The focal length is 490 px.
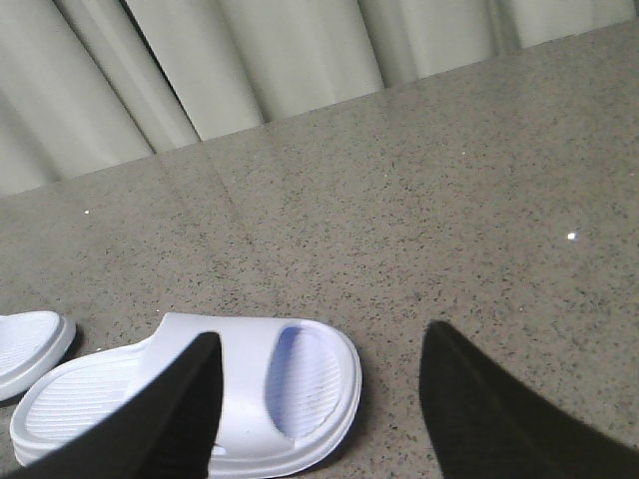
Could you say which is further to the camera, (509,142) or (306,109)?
(306,109)

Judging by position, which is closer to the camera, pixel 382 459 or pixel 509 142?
pixel 382 459

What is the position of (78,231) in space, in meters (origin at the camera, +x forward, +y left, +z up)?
(0.588, 0.293, -0.002)

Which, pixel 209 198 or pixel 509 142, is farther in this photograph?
pixel 209 198

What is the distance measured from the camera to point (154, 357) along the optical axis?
0.924 ft

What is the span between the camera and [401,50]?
24.21 inches

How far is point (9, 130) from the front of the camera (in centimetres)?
71.0

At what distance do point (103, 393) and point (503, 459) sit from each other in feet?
1.056

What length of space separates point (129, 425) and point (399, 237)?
1.076 ft

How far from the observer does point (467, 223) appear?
37.6 centimetres

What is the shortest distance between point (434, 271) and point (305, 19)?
38.5cm

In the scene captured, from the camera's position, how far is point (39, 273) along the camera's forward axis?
0.535 metres

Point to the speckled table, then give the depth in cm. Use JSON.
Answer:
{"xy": [478, 199], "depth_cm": 39.5}

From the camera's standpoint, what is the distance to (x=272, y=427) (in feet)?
0.823

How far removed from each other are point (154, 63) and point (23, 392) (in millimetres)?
426

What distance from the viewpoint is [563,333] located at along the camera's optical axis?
0.277m

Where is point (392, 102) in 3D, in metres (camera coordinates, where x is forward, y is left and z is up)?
(0.591, -0.084, 0.153)

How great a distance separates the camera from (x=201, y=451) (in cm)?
9.3
